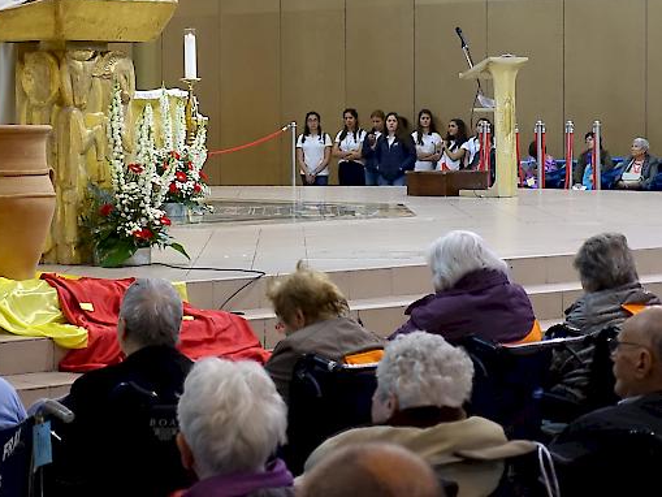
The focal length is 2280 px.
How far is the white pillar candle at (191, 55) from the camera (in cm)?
1607.6
